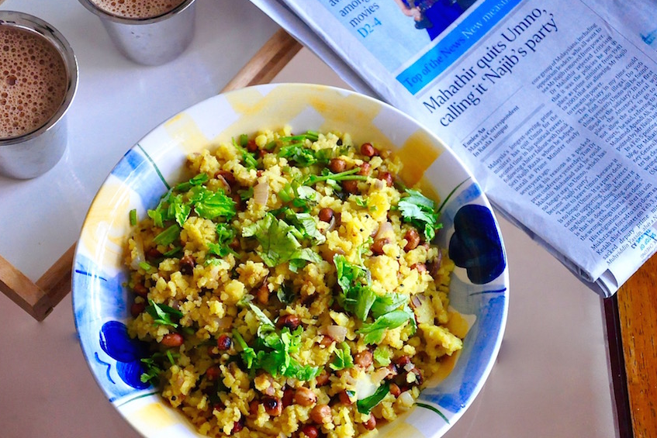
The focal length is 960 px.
does the camera sit more than 74 cm from the frothy tea in tumbler at (1, 83)
Answer in JSON.
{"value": false}
Looking at this photo, what's the depth of the kanda poha at (290, 292) (cm)? Answer in JSON.
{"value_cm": 46.7}
Depth reading at point (599, 78) (cm)? Answer in JSON.
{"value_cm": 58.3}
Is point (572, 232) further back in the scene than point (295, 185)? Answer in JSON.
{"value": true}
Now find how far the fresh coriander leaf at (274, 239) is from the white ceramic bowl at (302, 115). Report lengths in cm. Answer in JSON.
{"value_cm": 8.2}
From the camera, how far is the white ceramic bowl at (302, 115) (cm)? Answer in JSON.
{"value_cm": 50.9}
How far does the camera sit from the fresh coriander leaf at (274, 239) (cm)? Answer in JSON.
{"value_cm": 46.3}
Give the depth of point (546, 321) relative to the camera. Report lengths in cm. Answer in JSON.
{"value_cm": 60.4}
